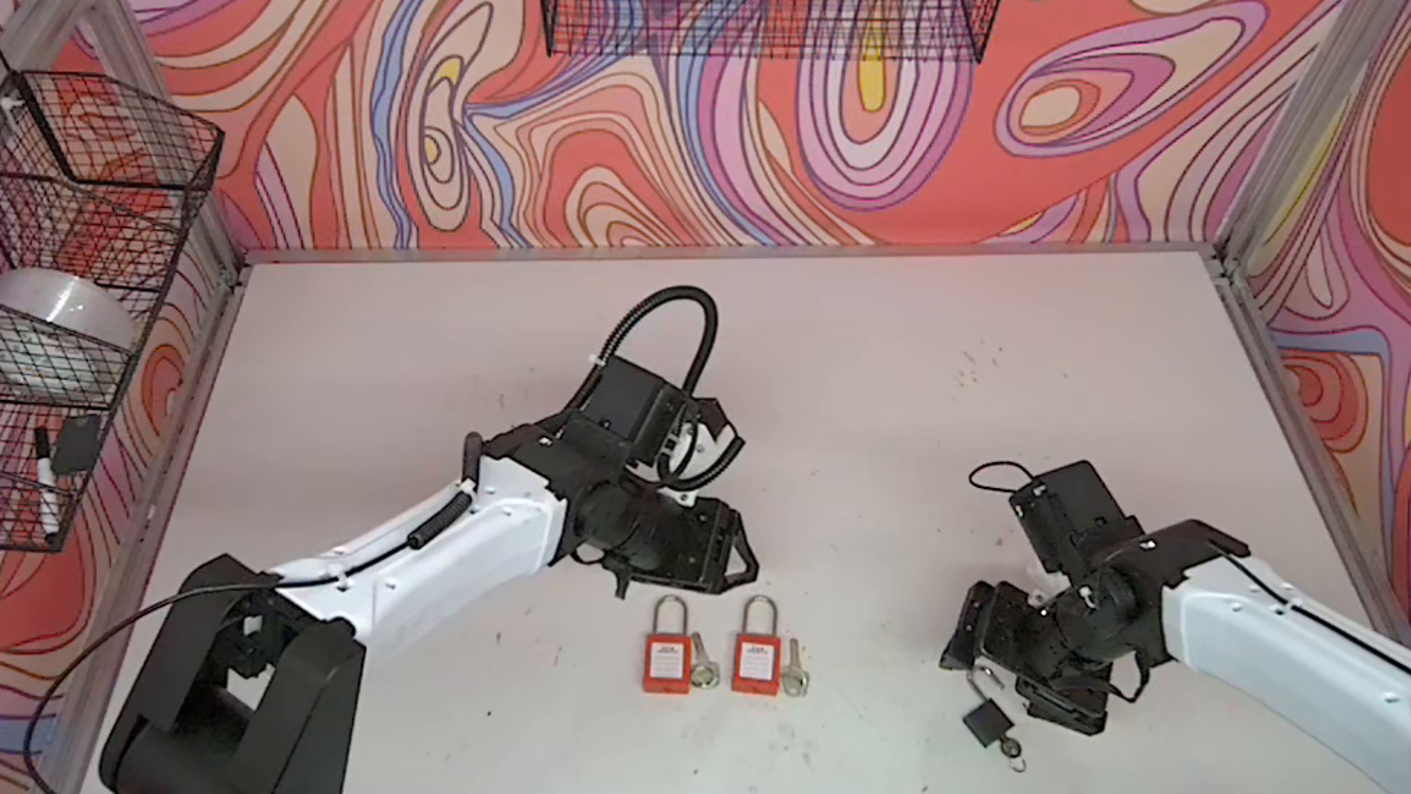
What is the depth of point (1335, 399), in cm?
110.9
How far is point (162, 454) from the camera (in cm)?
110.6
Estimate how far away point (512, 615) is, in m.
0.945
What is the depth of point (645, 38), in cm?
108.6
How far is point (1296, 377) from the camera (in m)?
1.184
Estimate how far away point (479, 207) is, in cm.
122.8
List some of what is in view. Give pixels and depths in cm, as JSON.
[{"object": "white tape roll", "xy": [35, 329], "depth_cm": 70.4}]
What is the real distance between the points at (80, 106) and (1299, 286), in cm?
125.8
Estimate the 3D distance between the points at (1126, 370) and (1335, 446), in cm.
22.6
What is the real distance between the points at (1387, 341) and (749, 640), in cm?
68.5
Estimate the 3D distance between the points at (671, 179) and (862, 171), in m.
0.218
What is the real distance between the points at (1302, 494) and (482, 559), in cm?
85.6
